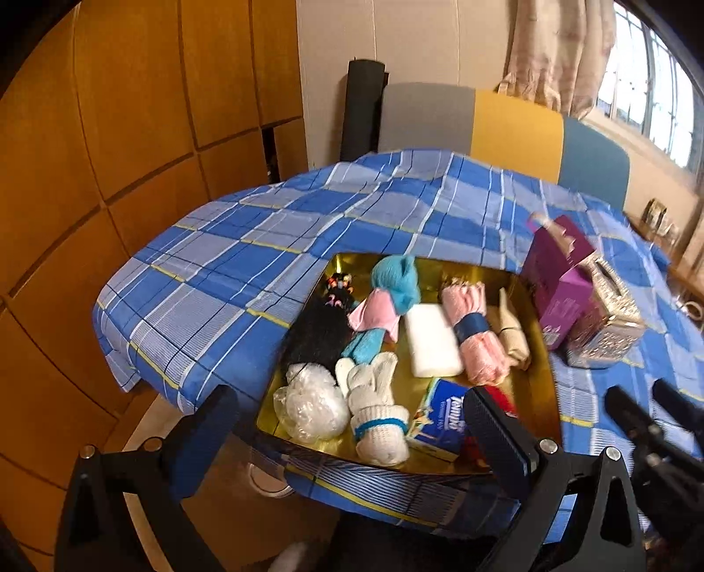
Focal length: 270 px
Question: Is the spot at (202,371) further away from the camera than the spot at (440,187)? Return a boolean.
Answer: false

Question: Say which is nearer to the lens: the spot at (145,287) or the spot at (570,343).
Answer: the spot at (570,343)

Question: Report the depth value at the spot at (542,273).
Answer: about 27.2 centimetres

Question: I'd like to know how much farther the spot at (299,266) is than the spot at (562,381) from where the camera is.
Answer: about 19.6 centimetres

Question: Work out how far the spot at (542,273) is from the spot at (202,371).
Answer: about 44.6 centimetres

